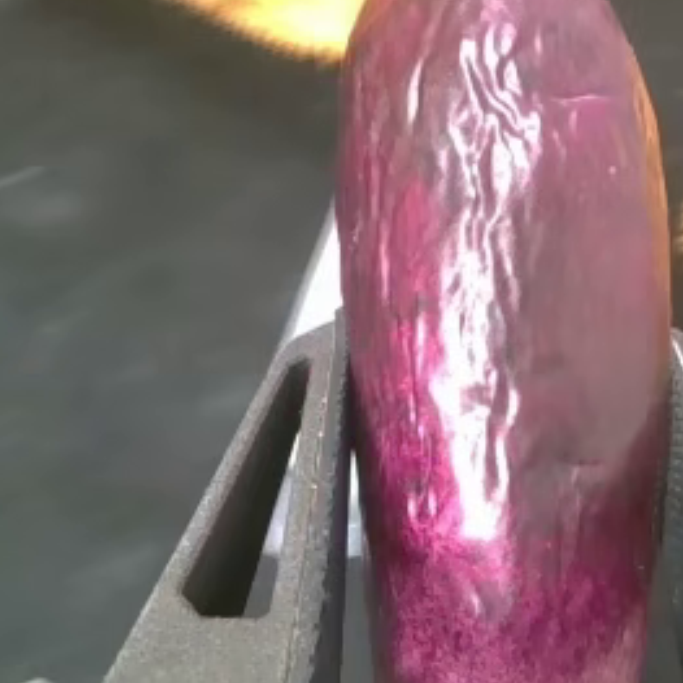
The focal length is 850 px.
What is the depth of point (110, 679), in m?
0.075
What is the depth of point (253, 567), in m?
0.093
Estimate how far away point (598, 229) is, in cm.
9.9
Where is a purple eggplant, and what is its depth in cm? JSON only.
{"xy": [502, 362], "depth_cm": 9.6}
